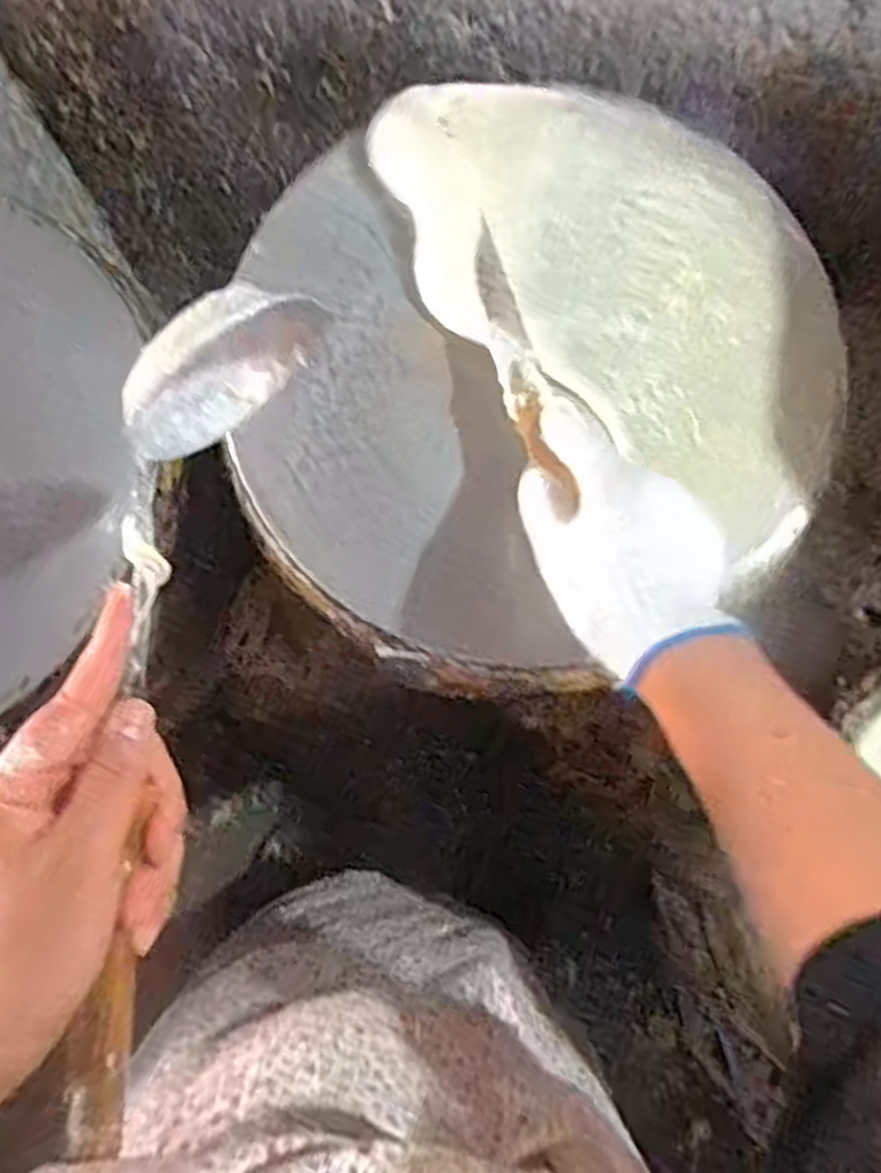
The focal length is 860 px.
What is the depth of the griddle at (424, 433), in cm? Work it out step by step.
Endpoints: (229, 441), (839, 437)
Physical span: about 38.2 cm
Span in pixels = sqrt((839 - 229)^2 + (441 - 437)^2) = 610 px
Depth = focal length * physical span / span in pixels = 860 * 38.2 / 610 = 53.9 cm
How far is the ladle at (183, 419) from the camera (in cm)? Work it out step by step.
Endpoints: (292, 291), (73, 1164)
Physical span: about 34.4 cm
Span in pixels = sqrt((292 - 73)^2 + (1164 - 291)^2) = 900 px
Depth = focal length * physical span / span in pixels = 860 * 34.4 / 900 = 32.9 cm
